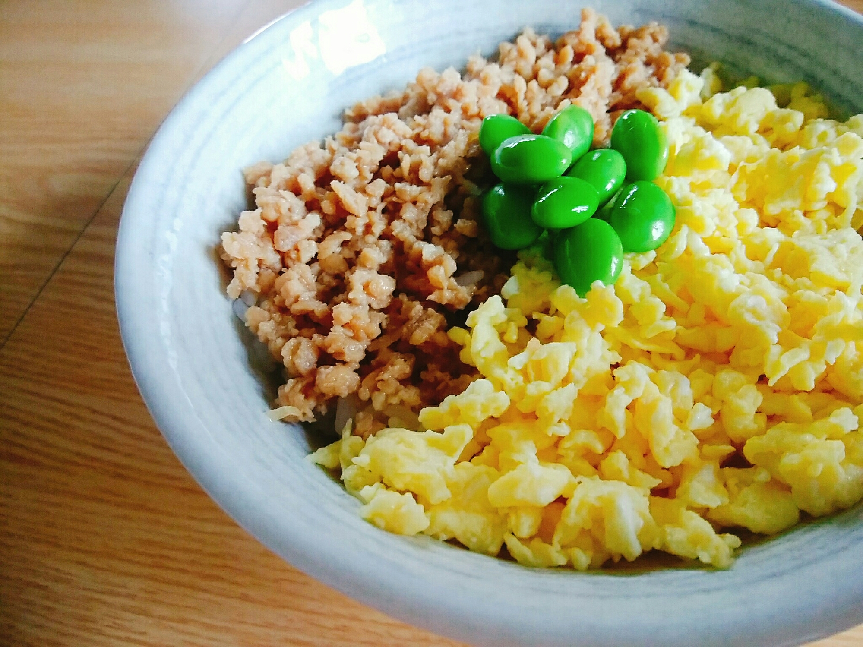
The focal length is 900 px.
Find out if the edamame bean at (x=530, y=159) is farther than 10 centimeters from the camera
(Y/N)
Y

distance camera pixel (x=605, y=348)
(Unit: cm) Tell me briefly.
The z-distance from the camera to pixel (x=605, y=348) is 15.9 centimeters.

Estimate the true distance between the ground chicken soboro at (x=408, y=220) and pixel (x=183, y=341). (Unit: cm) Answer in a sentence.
A string stretched from the ground chicken soboro at (x=408, y=220) to pixel (x=183, y=341) would measure 4.7 centimeters.

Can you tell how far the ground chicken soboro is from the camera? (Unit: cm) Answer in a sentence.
The ground chicken soboro has a depth from the camera of 17.0 centimeters.

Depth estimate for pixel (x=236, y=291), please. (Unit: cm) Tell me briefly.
Judging by eye, pixel (x=236, y=291) is 16.4 centimeters from the camera.

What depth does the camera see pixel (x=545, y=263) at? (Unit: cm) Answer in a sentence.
Seen from the camera, pixel (x=545, y=263) lies at a depth of 17.2 centimeters.

